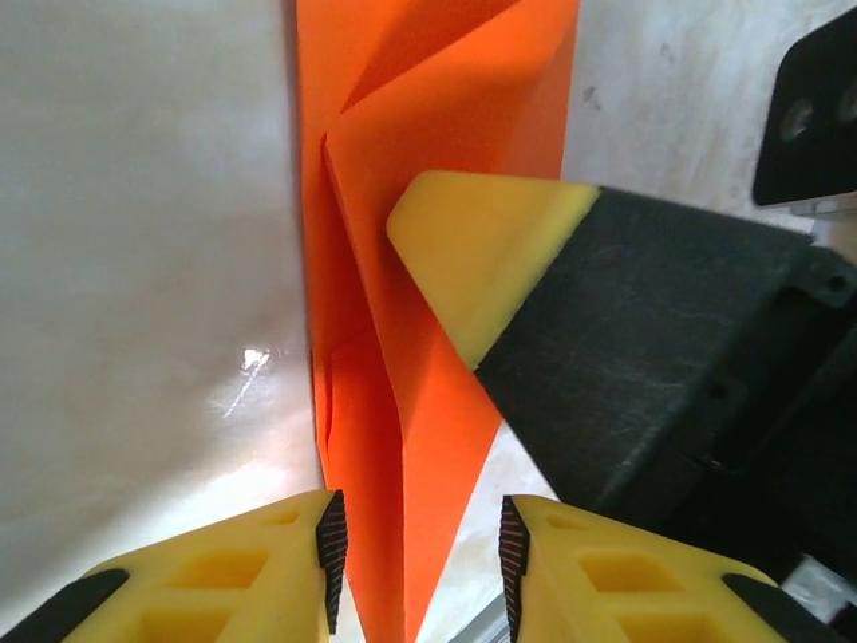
Question: In the direction the gripper is pointing, how far off is the orange paper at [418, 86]? (Unit: centimeters)
Answer: approx. 5.1 cm

Question: Tool frame: the orange paper's up/down offset from the tool axis? (Unit: centimeters)
Answer: 6.9 cm up

